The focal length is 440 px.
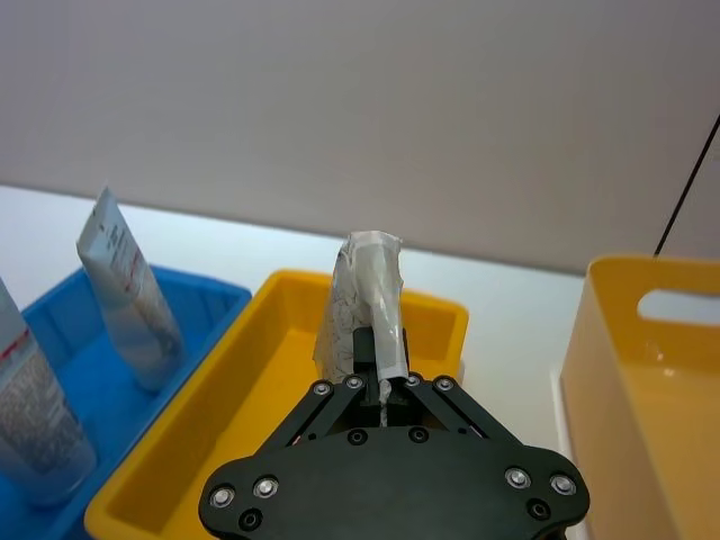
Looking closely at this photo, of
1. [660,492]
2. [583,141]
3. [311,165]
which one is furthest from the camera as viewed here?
[311,165]

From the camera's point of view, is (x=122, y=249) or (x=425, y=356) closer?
(x=122, y=249)

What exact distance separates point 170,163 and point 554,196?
1.528ft

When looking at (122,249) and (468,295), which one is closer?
(122,249)

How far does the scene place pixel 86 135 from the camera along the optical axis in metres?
0.569

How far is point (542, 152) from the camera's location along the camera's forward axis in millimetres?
448

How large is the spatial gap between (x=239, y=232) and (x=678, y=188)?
49.2 cm

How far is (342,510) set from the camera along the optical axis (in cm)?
9.8

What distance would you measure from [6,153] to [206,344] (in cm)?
53.5

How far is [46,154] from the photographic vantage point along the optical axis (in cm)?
60.6

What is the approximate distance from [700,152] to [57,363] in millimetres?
615

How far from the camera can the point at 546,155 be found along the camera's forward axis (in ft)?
1.476

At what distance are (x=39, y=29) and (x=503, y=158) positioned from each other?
0.534m

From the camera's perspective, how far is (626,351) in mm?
385

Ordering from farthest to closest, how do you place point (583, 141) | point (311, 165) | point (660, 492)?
point (311, 165) > point (583, 141) > point (660, 492)

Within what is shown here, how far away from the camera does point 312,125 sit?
0.490m

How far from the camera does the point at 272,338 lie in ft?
1.316

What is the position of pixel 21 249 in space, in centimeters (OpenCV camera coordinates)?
(-41.8, -2.5, 53.8)

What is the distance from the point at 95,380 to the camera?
37.9cm

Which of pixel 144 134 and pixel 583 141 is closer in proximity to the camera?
pixel 583 141

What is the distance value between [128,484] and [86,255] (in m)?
0.134

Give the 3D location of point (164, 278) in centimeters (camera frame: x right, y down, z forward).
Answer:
(-17.2, 0.8, 38.5)

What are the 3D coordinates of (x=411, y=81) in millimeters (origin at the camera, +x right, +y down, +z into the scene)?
(49, -187, 437)
